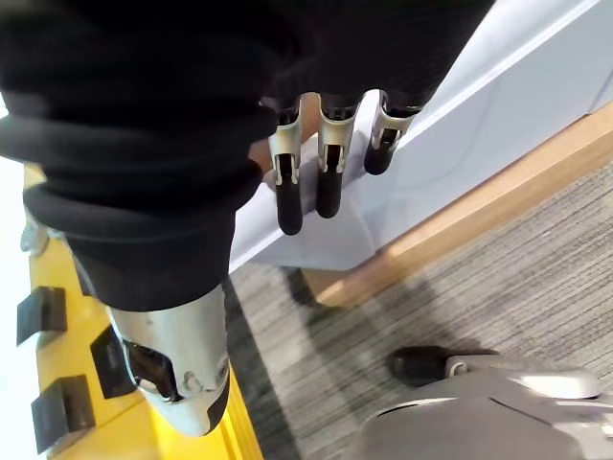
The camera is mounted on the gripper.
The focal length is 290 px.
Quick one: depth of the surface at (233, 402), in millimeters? Around 474 mm.
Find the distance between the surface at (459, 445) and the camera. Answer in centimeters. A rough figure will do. Estimated at 15 cm.
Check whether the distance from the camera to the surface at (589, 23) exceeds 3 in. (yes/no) Yes
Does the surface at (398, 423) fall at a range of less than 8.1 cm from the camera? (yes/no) No
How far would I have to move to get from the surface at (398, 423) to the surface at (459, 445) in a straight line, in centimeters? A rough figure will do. Around 4 cm, point to point.
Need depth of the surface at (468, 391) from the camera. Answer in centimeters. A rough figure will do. I'd say 21 cm.
